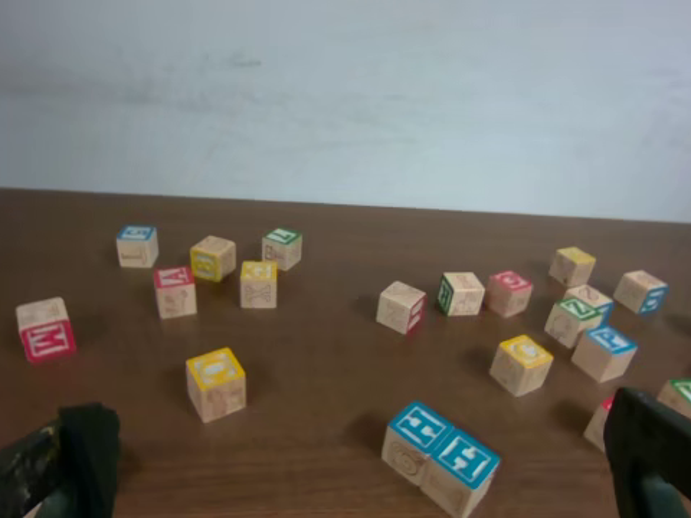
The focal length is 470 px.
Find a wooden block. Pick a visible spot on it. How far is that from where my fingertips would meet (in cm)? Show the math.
Where the fingertips would meet: at (342, 425), depth: about 9.5 cm
Wooden block: at (137, 238), depth: about 44.8 cm
Ahead = object depth - fingertip depth = 44.8 - 9.5 = 35.3 cm
Right of the fingertips: about -20.1 cm
Down from the fingertips: about -5.5 cm
Straight-line distance = sqrt(ahead^2 + right^2 + down^2) = sqrt(35.3^2 + (-20.1)^2 + (-5.5)^2) = 41.0 cm
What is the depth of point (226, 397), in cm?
30.7
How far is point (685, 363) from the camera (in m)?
0.41
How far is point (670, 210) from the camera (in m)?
0.70
